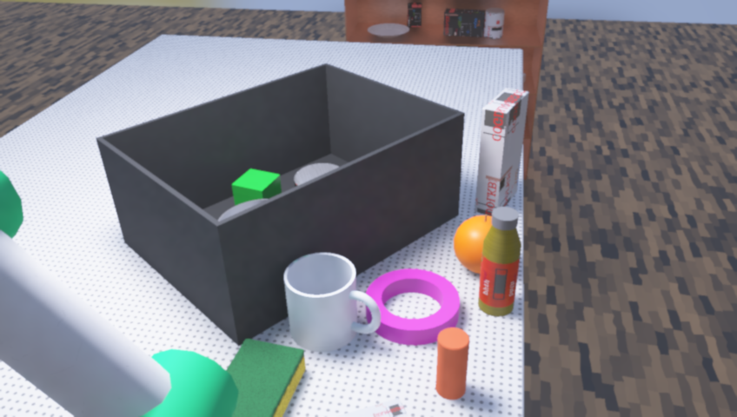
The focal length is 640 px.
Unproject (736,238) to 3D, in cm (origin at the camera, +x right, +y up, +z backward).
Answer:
(139.9, -11.4, -242.5)

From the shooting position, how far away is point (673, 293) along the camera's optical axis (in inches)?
85.21

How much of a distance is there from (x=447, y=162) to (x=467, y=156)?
247 mm

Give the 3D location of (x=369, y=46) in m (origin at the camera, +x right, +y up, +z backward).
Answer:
(0.003, 0.427, -1.682)

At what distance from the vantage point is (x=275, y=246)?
28.74 inches

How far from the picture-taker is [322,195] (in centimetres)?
75.2

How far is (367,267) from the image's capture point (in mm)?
866

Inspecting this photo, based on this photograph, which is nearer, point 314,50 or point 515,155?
point 515,155

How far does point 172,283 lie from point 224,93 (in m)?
0.685

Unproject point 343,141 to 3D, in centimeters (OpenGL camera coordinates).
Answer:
(-4.3, 11.8, -111.4)

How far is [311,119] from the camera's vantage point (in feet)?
3.585

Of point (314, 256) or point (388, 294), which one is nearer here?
point (314, 256)

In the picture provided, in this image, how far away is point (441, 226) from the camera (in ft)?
3.131

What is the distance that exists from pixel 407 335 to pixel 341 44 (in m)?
1.132

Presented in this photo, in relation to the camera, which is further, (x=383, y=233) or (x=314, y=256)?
(x=383, y=233)

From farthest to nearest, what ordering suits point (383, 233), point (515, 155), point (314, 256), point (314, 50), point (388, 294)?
point (314, 50) → point (515, 155) → point (383, 233) → point (388, 294) → point (314, 256)

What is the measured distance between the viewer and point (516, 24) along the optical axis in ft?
9.048

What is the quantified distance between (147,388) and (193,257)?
377 mm

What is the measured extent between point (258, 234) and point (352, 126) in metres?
0.421

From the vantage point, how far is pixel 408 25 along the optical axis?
277.3cm

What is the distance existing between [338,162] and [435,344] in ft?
1.540

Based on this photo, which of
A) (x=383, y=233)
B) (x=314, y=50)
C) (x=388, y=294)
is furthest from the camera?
(x=314, y=50)

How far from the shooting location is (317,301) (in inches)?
27.49
